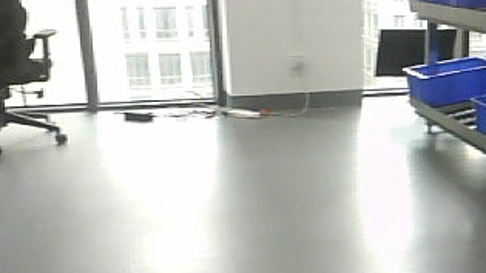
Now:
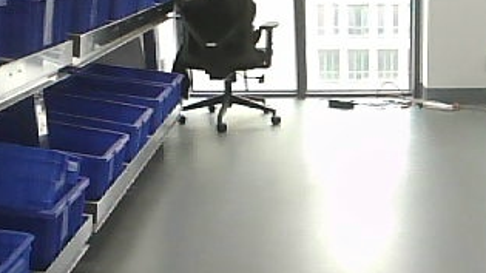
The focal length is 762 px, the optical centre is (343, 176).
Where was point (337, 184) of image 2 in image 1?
[134, 207]
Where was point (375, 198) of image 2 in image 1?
[177, 220]
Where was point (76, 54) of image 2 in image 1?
out of view
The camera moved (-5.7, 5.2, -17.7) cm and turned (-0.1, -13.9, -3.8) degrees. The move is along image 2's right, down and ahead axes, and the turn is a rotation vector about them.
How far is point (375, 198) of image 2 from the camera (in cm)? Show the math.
Same point in image 1: (177, 220)
Lens distortion: small
Corrected for the turn = (177, 220) rotated by (0.1, 13.9, 3.8) degrees = (362, 213)
Shift in y = 213 - 198 = 15 px
Pixels from centre = 213 - 176 = 37 px
Depth = (focal length · move down - pixels from centre · move ahead) / shift = (762 · 5.2 - 37 · (-17.7)) / 15 = (3962.4 - (-654.9)) / 15 = 4617.3 / 15 = 307.8 cm
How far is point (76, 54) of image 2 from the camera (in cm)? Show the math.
Same point in image 1: out of view, so can't triangulate
Estimated depth ≈ 229.4 cm
